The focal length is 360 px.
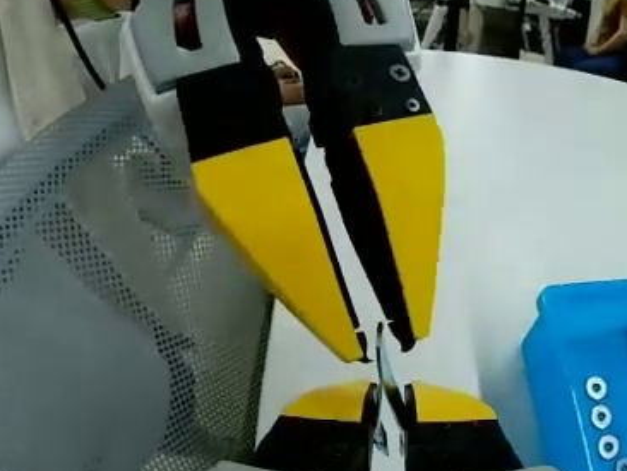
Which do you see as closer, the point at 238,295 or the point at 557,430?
the point at 557,430

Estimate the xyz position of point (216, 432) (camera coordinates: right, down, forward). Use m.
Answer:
(-0.062, 0.114, 0.185)

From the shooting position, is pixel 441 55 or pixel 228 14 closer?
pixel 228 14

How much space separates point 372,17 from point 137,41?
0.061 metres

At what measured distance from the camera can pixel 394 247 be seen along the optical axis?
0.068 m

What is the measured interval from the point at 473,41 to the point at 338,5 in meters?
2.825

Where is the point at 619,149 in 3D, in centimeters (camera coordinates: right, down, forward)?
(39.3, -10.8, 33.7)

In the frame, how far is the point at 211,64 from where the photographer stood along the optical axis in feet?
0.235

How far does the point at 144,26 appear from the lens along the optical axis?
7.3 centimetres

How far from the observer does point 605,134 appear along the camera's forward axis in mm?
364

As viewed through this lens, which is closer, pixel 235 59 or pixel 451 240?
pixel 235 59

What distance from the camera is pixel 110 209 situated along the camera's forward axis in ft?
0.567

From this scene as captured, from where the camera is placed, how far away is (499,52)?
2.131 m

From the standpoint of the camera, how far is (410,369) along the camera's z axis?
0.636 feet

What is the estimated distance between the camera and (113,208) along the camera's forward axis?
0.175m

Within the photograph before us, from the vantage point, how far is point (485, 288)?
0.740ft

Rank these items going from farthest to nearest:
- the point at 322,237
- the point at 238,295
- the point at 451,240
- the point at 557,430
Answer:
the point at 451,240 → the point at 238,295 → the point at 557,430 → the point at 322,237

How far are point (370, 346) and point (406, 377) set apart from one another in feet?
0.095

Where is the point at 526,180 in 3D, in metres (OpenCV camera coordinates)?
(0.205, -0.052, 0.304)

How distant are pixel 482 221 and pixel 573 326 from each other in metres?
0.120

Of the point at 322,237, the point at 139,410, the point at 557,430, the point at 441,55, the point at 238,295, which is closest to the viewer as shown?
the point at 322,237

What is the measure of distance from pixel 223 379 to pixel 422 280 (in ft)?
0.576

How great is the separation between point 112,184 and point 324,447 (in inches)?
6.68
